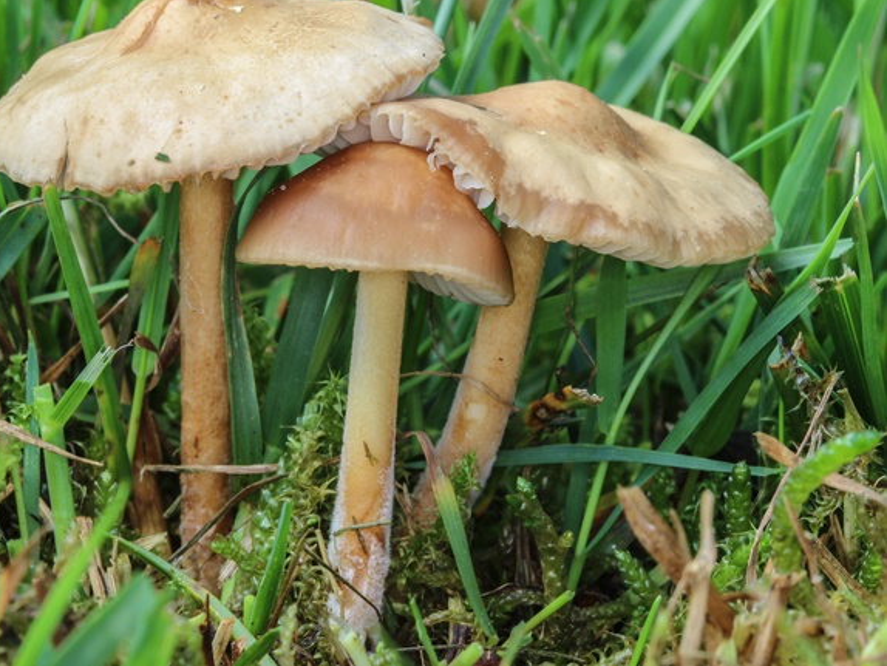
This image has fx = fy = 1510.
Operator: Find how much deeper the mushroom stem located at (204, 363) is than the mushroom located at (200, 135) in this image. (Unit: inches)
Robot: ~1.0 inches.
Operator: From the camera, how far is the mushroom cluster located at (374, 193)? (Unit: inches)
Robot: ~5.6 inches.
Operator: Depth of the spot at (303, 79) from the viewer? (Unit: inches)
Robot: ~5.5 inches.
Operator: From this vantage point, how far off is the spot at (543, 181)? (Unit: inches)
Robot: ~5.5 inches.
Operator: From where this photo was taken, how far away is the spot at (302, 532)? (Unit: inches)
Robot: ~6.1 inches.
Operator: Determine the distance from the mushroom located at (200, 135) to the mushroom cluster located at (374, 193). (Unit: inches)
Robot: ~0.7 inches.
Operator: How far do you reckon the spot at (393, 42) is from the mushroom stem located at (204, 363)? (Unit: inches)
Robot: ~1.6 inches.
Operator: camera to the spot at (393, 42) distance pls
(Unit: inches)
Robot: ~5.7 inches.
